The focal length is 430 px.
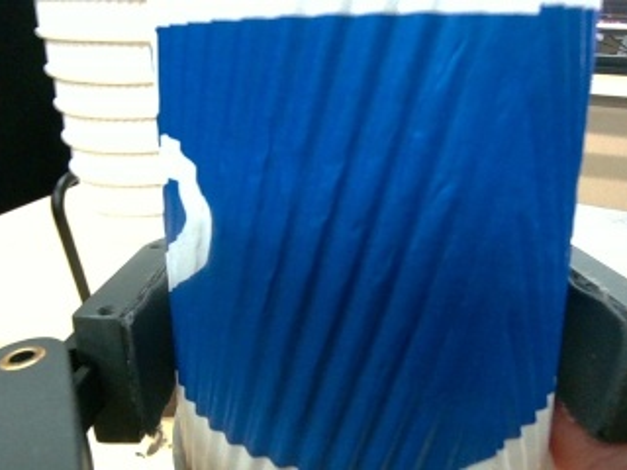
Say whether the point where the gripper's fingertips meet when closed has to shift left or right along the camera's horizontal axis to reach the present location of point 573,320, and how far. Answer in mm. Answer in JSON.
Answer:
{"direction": "right", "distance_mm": 35}

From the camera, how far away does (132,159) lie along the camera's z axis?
7.52 inches

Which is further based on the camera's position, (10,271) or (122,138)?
(10,271)

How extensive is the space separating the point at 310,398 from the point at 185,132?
0.038 m

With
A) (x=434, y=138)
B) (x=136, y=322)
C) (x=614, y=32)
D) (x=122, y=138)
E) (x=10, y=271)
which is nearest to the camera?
(x=434, y=138)

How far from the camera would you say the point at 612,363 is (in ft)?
0.213

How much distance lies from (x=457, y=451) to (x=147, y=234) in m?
0.182

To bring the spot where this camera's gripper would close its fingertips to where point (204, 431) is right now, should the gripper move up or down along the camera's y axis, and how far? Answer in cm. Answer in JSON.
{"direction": "down", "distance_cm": 2.5}

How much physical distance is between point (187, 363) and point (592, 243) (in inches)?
19.62

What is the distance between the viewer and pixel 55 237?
0.435 metres

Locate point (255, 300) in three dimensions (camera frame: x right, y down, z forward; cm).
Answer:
(-0.7, 0.8, 5.5)

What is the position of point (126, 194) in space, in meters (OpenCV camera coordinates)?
(-0.087, -0.019, 0.198)

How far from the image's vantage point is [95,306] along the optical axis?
6.8 centimetres

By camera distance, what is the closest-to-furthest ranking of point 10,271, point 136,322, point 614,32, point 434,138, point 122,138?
point 434,138, point 136,322, point 122,138, point 10,271, point 614,32

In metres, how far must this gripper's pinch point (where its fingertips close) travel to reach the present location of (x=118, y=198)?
0.136

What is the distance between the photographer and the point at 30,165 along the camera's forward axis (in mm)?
1125

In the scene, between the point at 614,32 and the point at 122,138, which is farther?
the point at 614,32

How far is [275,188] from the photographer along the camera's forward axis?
50mm

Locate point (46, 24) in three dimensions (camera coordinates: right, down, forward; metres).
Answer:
(-0.109, -0.086, 0.173)

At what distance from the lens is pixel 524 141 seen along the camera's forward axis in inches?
1.81

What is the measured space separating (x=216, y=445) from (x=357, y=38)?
0.061 meters

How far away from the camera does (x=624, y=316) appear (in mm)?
63

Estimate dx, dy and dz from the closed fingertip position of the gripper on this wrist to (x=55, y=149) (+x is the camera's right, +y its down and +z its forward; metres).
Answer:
(-0.723, -0.243, 1.068)

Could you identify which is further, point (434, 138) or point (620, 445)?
point (620, 445)

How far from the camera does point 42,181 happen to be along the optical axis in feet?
3.814

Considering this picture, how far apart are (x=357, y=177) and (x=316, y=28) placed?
0.052 feet
